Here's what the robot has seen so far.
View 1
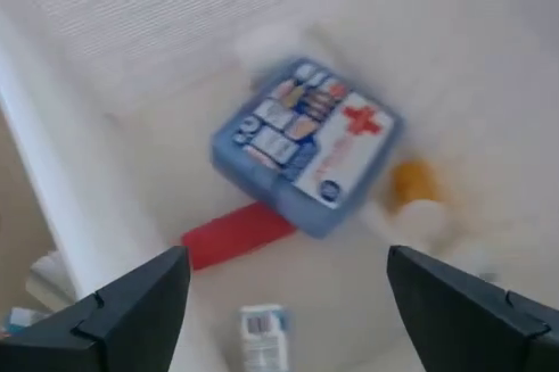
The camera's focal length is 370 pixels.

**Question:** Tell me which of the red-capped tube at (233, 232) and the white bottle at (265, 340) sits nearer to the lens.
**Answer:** The white bottle.

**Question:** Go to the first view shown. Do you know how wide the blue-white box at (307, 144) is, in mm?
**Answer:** 139 mm.

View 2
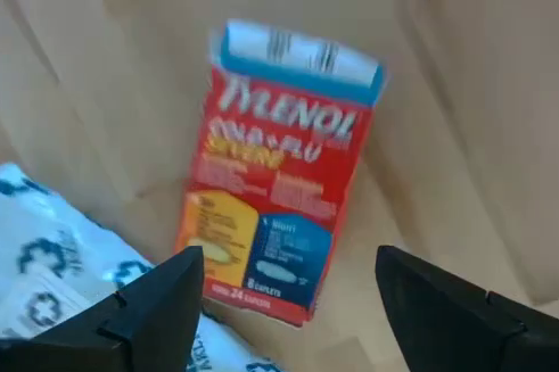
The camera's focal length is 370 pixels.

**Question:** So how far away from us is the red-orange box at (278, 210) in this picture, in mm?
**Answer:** 182 mm.

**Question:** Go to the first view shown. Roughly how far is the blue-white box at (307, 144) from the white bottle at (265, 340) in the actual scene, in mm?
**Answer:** 174 mm.

